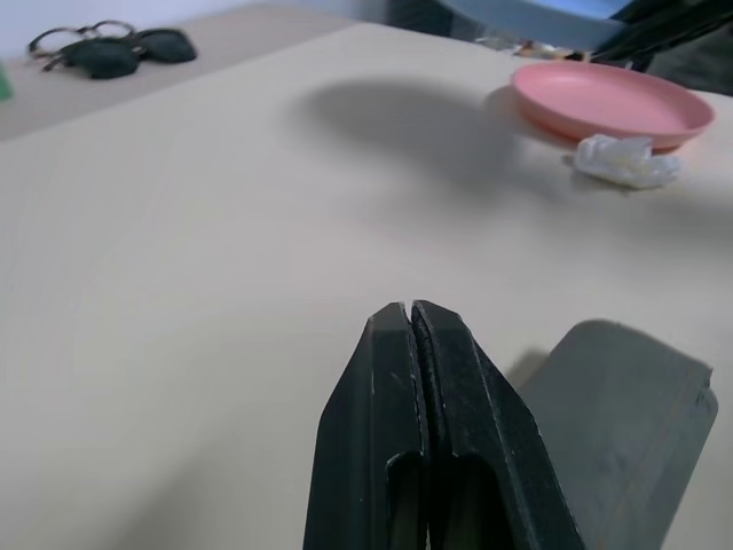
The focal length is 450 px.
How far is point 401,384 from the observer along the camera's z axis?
0.07 meters

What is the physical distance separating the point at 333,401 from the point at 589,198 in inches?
12.61

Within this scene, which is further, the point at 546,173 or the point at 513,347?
the point at 546,173

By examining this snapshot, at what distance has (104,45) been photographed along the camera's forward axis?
479 millimetres

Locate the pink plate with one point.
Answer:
[607, 101]

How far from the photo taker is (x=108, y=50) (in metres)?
0.47

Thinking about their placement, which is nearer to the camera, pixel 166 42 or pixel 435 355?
pixel 435 355

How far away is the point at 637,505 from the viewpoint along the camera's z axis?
0.14m

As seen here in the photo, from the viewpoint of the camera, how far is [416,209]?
0.997 ft

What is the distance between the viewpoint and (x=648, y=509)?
13.5 cm

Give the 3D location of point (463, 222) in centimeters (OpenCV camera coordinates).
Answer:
(6.3, -3.6, 29.6)

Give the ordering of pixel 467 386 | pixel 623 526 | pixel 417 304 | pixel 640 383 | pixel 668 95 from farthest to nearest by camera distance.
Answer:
pixel 668 95
pixel 640 383
pixel 623 526
pixel 417 304
pixel 467 386

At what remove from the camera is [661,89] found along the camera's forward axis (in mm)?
475

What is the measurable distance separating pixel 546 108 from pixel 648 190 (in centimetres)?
11.3

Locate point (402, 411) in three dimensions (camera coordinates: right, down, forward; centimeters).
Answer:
(0.5, 1.9, 6.2)

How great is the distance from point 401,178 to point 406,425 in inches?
11.36

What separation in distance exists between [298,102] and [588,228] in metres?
0.29

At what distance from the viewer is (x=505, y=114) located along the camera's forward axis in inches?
17.39
